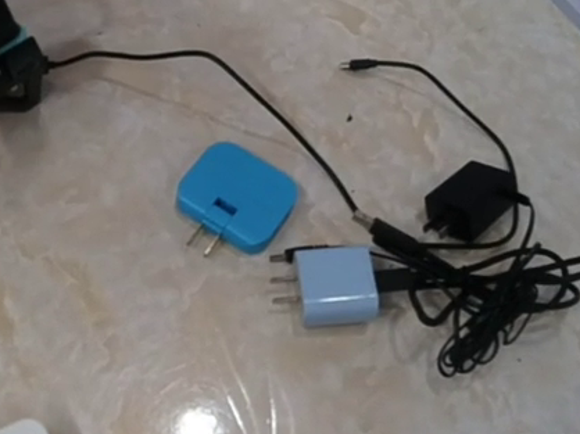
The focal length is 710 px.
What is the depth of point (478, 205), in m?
0.414
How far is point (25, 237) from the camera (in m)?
0.420
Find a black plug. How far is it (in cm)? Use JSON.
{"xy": [478, 194], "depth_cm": 41.7}
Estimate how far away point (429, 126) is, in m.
0.483
